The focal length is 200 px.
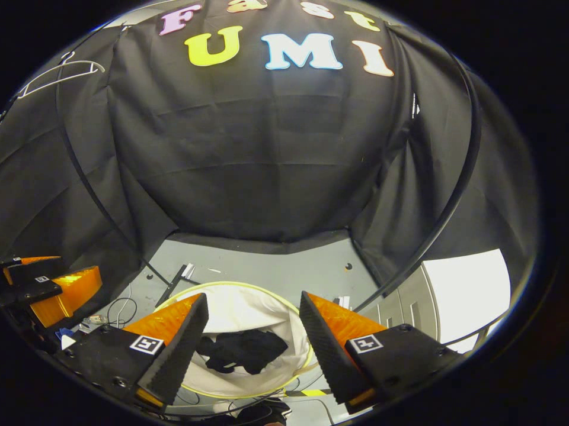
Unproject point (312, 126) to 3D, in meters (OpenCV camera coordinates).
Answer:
(0.135, -0.418, 0.738)

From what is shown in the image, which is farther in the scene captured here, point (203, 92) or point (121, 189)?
point (121, 189)

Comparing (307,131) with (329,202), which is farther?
(329,202)

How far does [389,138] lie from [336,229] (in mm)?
727

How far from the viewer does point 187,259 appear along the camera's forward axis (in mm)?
1056

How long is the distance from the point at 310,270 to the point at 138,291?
1.166 metres

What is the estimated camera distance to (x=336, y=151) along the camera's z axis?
81.2 cm

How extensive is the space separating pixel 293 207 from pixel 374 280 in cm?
72.3

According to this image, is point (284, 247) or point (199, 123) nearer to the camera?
point (199, 123)

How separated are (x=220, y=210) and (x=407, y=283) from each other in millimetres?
922

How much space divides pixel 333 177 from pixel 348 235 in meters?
0.543

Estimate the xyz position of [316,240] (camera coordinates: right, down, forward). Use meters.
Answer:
(0.212, 0.199, 1.203)

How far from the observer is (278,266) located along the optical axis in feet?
3.535

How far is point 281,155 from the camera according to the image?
81.4 centimetres

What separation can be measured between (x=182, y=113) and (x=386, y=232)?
1.280 m

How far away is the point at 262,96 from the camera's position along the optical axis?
2.138ft

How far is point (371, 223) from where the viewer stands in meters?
1.073

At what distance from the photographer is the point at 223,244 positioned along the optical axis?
1134mm

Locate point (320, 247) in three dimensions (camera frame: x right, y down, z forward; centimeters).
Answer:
(23.8, 24.8, 118.6)

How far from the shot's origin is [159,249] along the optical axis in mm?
1061

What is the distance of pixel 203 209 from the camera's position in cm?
96.4
